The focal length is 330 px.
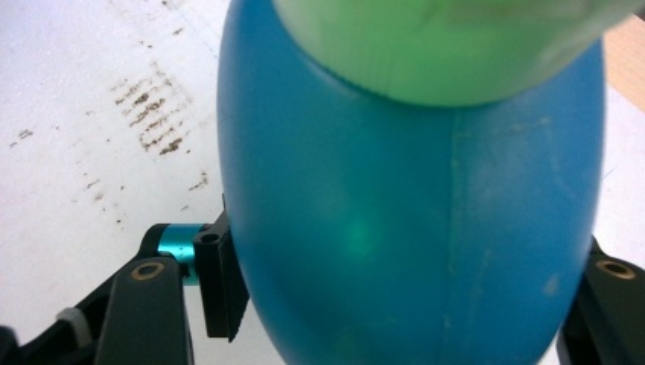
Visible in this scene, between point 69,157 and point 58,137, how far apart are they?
0.71 inches

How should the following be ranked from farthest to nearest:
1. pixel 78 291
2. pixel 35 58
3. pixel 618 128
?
1. pixel 35 58
2. pixel 618 128
3. pixel 78 291

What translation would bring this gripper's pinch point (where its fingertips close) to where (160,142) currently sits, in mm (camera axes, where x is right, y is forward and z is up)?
(-117, 107, 33)

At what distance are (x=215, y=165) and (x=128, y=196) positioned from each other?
0.189 feet

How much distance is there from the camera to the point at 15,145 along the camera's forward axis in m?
0.221

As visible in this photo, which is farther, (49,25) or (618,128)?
(49,25)

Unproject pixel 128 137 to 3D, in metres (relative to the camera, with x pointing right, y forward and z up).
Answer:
(-0.130, 0.221, 0.030)

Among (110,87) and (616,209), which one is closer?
(616,209)

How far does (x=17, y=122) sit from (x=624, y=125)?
411 mm

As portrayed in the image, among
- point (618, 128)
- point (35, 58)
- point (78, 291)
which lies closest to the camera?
point (78, 291)

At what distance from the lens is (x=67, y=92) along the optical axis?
233 mm

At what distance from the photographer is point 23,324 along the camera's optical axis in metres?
0.186

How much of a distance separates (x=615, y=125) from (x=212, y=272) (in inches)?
10.51

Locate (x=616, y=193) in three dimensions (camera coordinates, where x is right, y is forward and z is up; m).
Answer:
(0.183, 0.204, -0.007)

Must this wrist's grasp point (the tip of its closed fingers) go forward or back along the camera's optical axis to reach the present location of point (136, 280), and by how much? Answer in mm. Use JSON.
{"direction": "back", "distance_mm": 42}

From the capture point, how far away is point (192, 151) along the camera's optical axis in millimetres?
217

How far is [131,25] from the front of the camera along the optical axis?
0.251 meters

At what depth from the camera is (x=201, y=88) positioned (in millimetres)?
232

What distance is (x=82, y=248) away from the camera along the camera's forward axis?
199mm

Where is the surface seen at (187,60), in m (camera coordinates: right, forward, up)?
(-0.098, 0.240, 0.089)

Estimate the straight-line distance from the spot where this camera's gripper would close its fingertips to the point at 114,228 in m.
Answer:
0.165

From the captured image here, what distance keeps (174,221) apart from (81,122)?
0.101m

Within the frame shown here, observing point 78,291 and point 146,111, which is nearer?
point 78,291

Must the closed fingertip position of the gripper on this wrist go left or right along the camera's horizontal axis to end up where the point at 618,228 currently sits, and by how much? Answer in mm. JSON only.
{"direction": "right", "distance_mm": 170}

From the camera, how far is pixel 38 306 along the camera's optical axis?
7.43 inches

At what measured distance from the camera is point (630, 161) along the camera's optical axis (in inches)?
8.29

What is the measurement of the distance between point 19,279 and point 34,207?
43 millimetres
